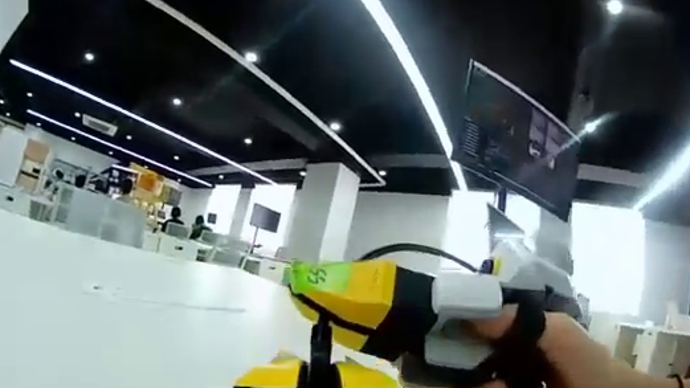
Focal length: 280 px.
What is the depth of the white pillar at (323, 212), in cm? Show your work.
Physical size ≈ 99.9 cm
Opposite edges: (294, 206), (351, 218)
Apparent size = √((351 − 294)² + (218 − 206)²) = 58 px
Depth = focal length × physical size ÷ apparent size = 280 × 99.9 ÷ 58 = 482.3 cm
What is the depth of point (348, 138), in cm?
414.2
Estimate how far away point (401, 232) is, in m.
5.211
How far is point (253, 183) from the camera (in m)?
6.177
